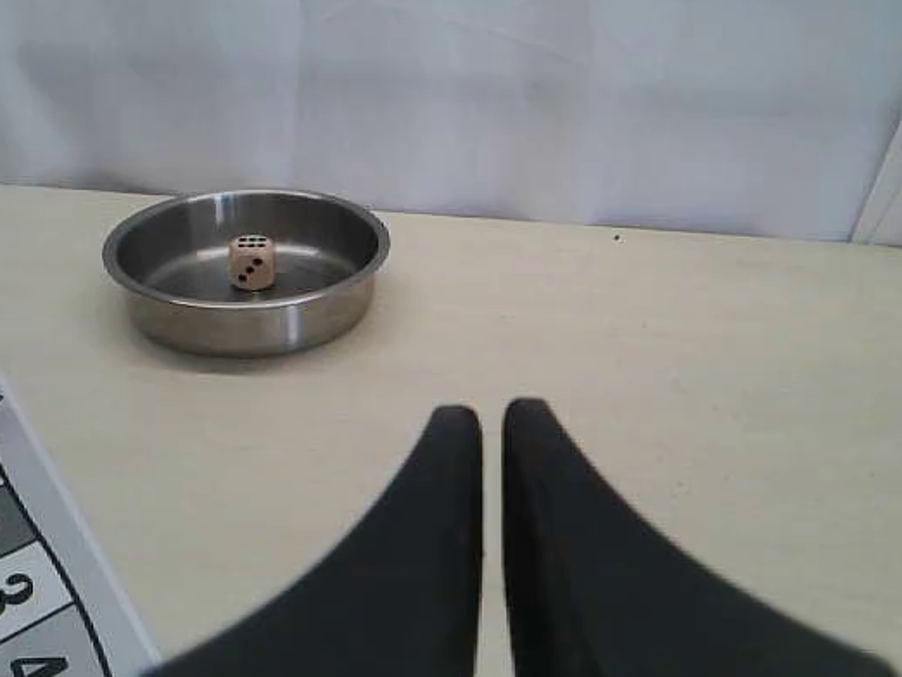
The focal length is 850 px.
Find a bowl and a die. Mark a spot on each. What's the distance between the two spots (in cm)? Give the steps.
Bowl: pixel (166, 256), depth ≈ 58.8 cm
Die: pixel (249, 249), depth ≈ 56.4 cm
Offset in the image plane ≈ 6.3 cm
Depth offset = 58.8 - 56.4 = 2.4 cm
Straight-line distance = √(offset in the image plane² + depth offset²) = √(6.3² + 2.4²) = 6.7 cm
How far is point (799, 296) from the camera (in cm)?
62.2
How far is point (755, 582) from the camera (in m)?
0.378
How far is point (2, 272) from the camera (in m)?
0.587
